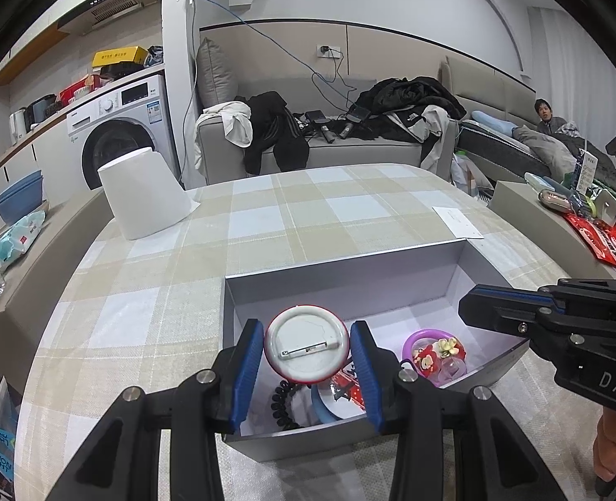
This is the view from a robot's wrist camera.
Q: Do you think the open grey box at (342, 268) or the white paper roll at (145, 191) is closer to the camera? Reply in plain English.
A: That would be the open grey box.
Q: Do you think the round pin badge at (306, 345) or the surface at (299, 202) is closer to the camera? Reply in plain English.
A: That would be the round pin badge at (306, 345).
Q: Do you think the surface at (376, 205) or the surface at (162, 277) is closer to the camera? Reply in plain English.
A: That would be the surface at (162, 277).
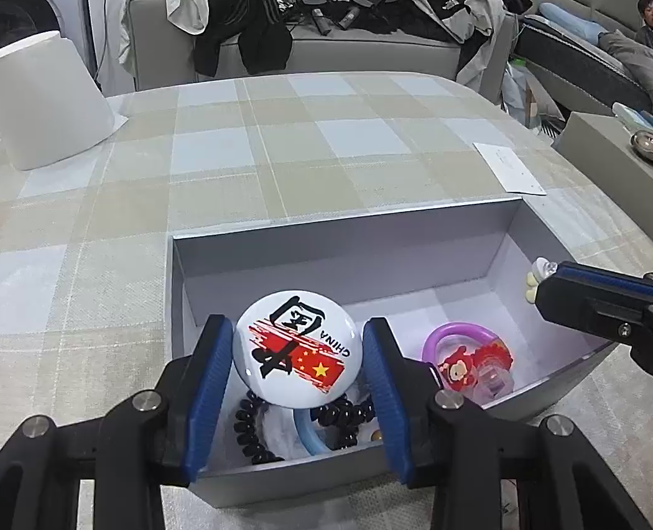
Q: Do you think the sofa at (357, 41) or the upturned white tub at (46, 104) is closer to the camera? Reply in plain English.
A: That would be the upturned white tub.
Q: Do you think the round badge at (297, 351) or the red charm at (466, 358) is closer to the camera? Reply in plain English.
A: That would be the round badge.
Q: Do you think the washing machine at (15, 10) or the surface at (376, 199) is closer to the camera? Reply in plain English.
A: That would be the surface at (376, 199).
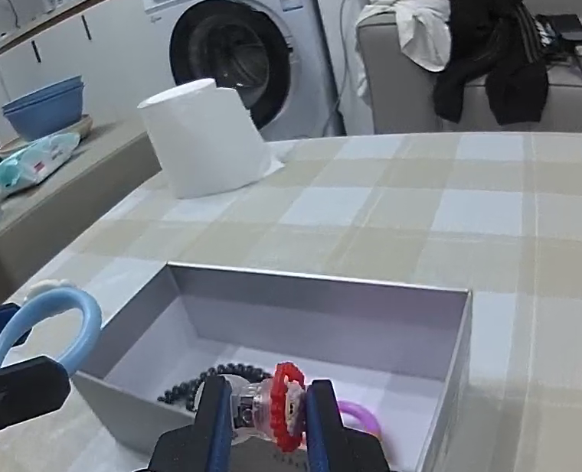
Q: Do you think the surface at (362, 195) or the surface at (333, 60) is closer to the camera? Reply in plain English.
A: That would be the surface at (362, 195).
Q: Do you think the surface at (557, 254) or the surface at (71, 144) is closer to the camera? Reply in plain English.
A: That would be the surface at (557, 254).
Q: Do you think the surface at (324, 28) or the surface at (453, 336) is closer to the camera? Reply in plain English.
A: That would be the surface at (453, 336).
